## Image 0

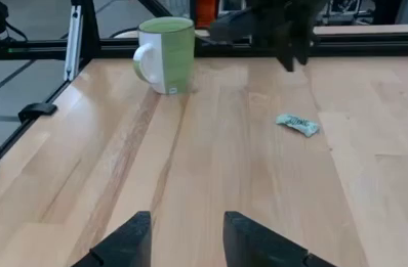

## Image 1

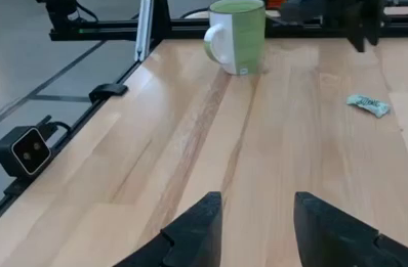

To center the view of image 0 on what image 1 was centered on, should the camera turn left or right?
left
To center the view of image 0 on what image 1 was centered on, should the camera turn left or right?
left
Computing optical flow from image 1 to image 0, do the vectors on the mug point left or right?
left
